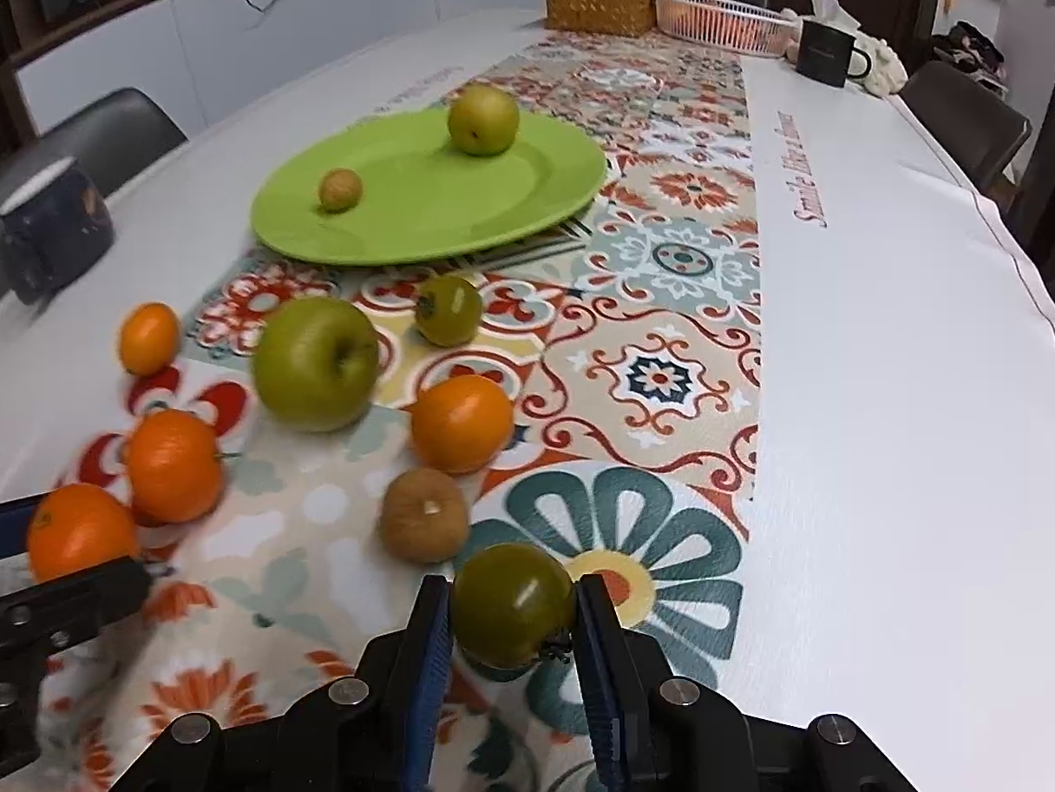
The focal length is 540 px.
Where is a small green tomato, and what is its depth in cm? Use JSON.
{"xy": [512, 603], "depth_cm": 10.4}
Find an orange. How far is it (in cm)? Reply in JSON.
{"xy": [80, 530], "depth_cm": 11.4}
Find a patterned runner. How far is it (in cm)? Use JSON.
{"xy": [678, 266], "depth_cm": 25.3}
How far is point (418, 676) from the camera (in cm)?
7.8
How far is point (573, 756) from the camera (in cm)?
12.9
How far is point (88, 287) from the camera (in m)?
0.29
